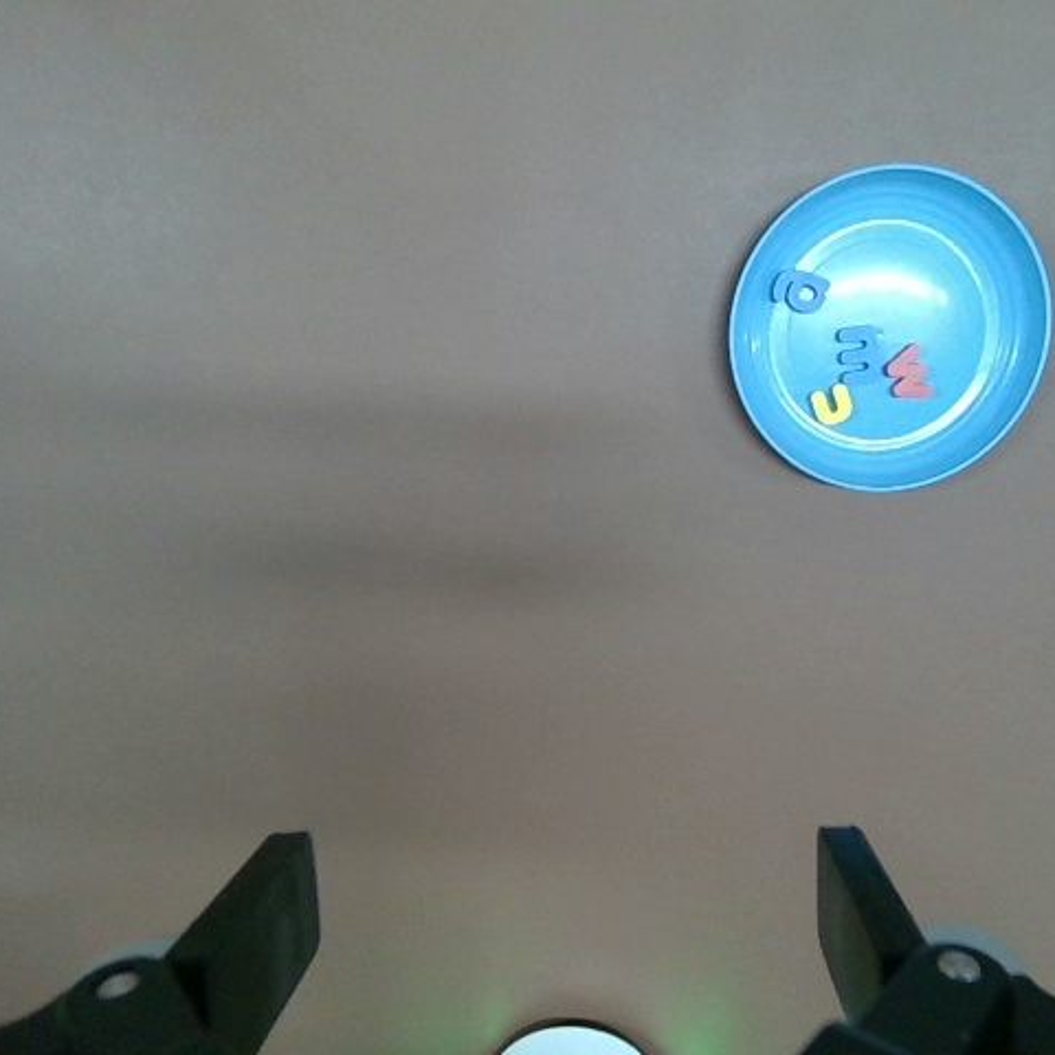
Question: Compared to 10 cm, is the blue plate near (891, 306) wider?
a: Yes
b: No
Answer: a

